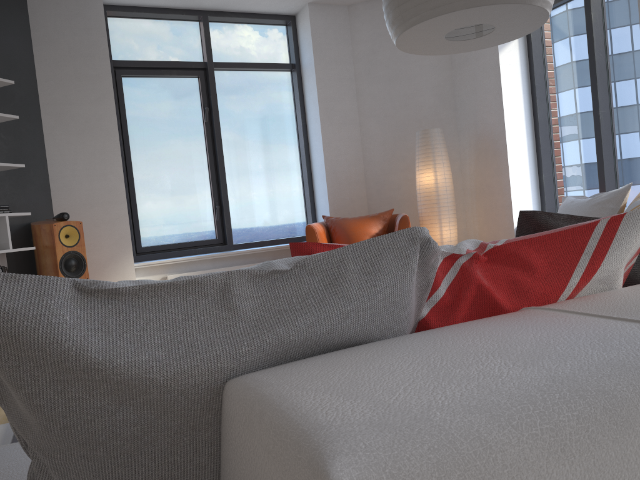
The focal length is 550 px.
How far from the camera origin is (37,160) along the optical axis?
4520 millimetres

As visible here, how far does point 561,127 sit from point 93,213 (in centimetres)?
416

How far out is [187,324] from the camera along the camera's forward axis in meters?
0.56

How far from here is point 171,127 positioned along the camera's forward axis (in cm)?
548

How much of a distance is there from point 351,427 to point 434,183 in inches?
191

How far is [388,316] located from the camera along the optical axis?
64cm

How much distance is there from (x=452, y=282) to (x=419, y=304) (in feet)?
0.24

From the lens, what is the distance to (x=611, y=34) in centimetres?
437

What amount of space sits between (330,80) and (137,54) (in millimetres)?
1912

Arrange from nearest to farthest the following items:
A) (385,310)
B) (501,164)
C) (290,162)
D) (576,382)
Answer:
(576,382) → (385,310) → (501,164) → (290,162)

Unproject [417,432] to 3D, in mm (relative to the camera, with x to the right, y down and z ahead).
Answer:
(64, 125, 362)

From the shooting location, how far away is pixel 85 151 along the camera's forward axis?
473cm

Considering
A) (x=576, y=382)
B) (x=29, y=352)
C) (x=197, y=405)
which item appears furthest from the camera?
(x=197, y=405)

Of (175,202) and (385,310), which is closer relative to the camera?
(385,310)

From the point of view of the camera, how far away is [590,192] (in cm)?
471

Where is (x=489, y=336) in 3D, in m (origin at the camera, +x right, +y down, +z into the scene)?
(0.17, 0.09, 0.54)

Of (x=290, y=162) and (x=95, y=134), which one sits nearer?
(x=95, y=134)

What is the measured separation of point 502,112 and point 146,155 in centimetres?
335

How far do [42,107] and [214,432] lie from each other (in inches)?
187

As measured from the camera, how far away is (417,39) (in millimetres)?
2009

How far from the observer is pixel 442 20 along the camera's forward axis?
1.84 meters

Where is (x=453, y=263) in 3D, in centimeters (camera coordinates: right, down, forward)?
(19, 3, 78)

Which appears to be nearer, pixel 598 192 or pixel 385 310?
pixel 385 310
